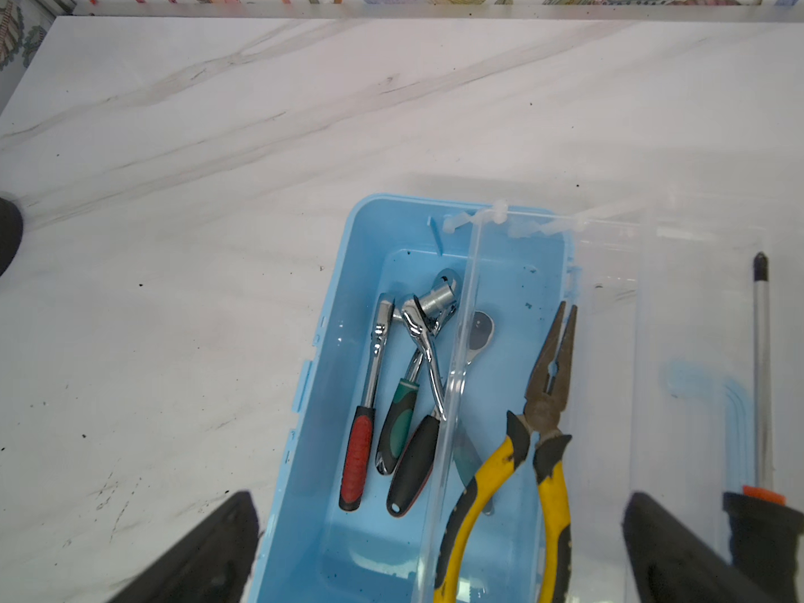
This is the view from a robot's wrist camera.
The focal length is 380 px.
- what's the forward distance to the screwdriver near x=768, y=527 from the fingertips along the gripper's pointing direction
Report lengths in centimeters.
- About 2.5 centimeters, forward only.
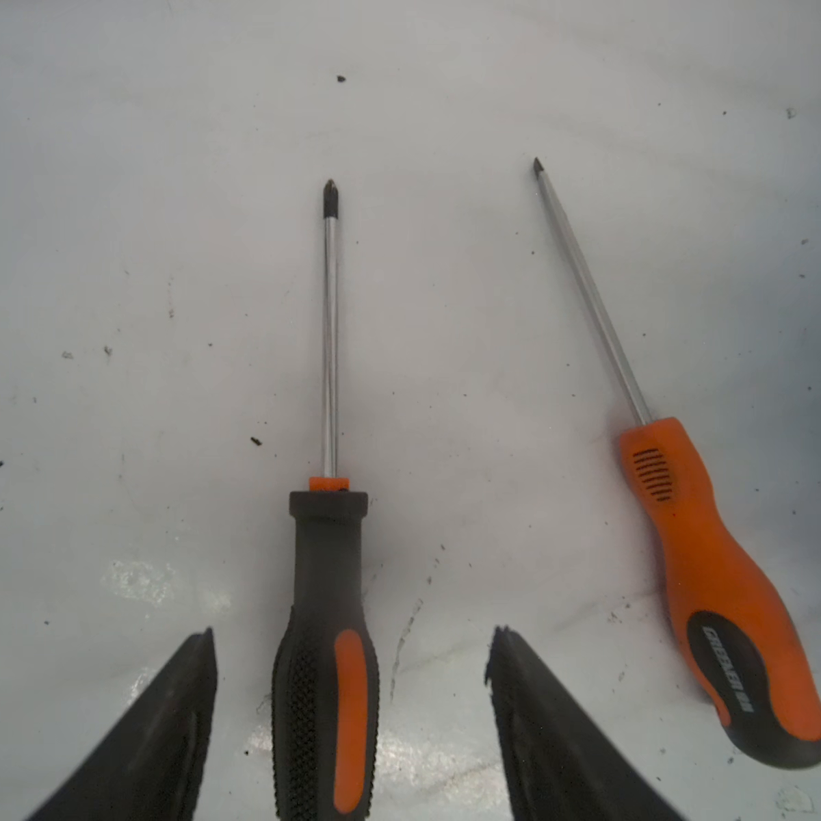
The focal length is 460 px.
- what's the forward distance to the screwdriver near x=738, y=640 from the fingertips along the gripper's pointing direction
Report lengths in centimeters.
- About 3.0 centimeters, forward only.
